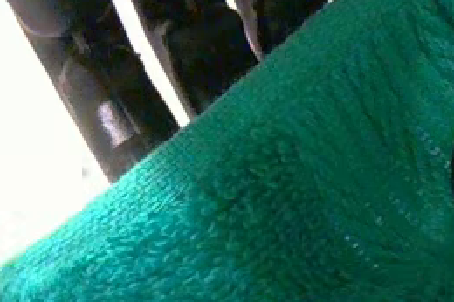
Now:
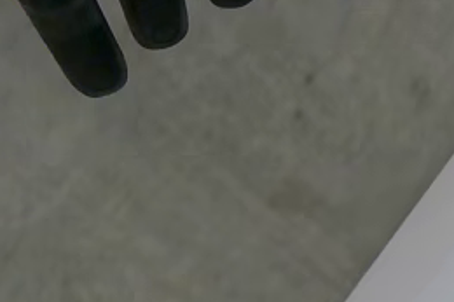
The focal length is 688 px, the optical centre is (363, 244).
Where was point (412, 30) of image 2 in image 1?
out of view
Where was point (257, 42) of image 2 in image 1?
out of view
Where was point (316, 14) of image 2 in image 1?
out of view
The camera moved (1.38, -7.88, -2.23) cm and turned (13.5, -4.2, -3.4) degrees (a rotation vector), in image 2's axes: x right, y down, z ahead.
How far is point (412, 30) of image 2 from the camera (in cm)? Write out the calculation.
In image 1: out of view, so can't triangulate
Estimated depth: about 73.2 cm
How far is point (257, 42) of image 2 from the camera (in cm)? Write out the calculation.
In image 1: out of view, so can't triangulate
Estimated depth: about 66.5 cm
